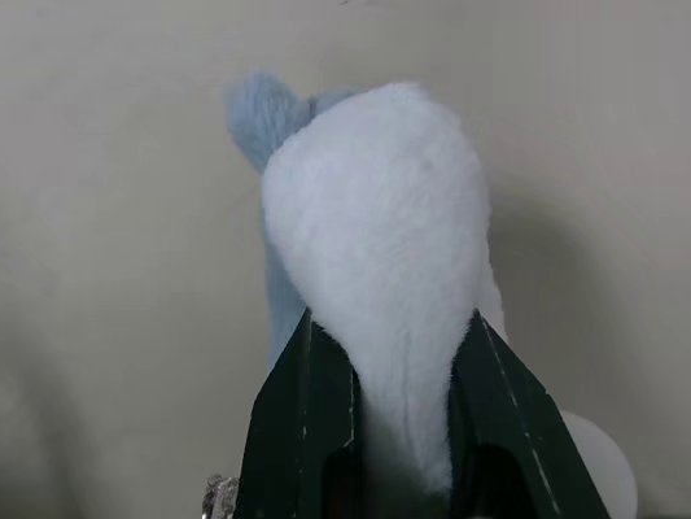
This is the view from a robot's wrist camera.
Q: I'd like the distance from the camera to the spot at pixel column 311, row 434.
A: 60mm
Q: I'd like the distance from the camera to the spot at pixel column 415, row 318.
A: 67mm
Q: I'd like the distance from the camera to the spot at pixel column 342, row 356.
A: 67mm
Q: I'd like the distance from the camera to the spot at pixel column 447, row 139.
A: 77mm
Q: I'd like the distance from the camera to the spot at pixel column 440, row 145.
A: 75mm
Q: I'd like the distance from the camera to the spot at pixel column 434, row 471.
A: 66mm
